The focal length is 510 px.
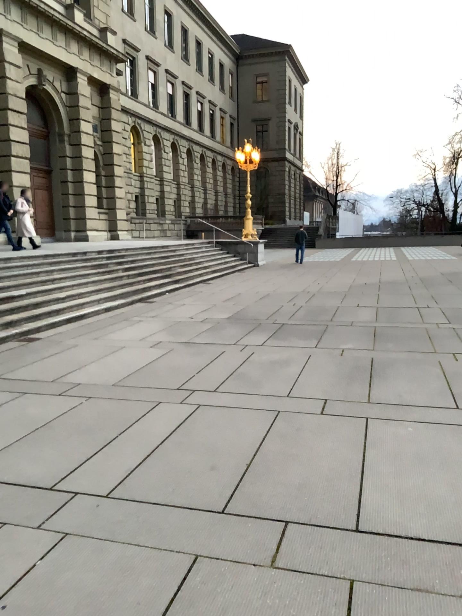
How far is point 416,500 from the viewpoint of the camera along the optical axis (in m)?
2.98

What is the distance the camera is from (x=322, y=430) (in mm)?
4055

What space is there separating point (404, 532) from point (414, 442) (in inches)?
46.8

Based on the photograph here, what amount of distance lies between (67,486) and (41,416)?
1439mm

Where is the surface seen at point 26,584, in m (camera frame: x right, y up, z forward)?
(-0.94, -1.30, 2.36)

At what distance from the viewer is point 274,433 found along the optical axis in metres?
4.04

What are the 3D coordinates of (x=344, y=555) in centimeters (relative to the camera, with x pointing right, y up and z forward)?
(55, -124, 249)

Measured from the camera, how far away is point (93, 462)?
3578mm

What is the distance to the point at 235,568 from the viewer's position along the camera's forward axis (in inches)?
95.6

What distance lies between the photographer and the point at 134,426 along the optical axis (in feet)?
13.9

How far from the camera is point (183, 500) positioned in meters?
3.04

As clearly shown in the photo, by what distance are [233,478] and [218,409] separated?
4.40ft

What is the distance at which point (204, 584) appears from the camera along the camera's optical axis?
7.62ft

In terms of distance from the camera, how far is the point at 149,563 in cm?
247

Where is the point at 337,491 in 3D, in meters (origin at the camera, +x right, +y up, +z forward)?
(0.65, -1.15, 3.11)
